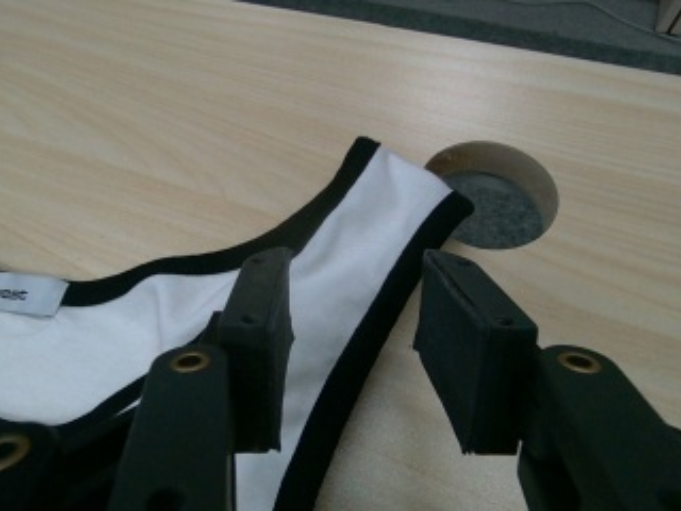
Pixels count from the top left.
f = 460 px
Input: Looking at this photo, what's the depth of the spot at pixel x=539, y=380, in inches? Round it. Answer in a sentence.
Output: Seen from the camera, the spot at pixel x=539, y=380 lies at a depth of 3 in.
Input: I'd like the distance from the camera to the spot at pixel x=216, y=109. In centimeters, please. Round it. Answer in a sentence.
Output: From where the picture was taken, the spot at pixel x=216, y=109 is about 21 cm away.
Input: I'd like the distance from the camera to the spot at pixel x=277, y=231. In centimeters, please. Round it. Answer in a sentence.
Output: The range from the camera to the spot at pixel x=277, y=231 is 17 cm.
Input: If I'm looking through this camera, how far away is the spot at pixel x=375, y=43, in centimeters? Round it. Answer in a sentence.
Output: Measured from the camera, the spot at pixel x=375, y=43 is 22 cm away.
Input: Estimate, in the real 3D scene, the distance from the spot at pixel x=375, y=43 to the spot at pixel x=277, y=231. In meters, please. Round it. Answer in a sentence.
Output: The distance from the spot at pixel x=375, y=43 to the spot at pixel x=277, y=231 is 0.11 m.
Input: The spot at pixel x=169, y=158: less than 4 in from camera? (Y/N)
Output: N
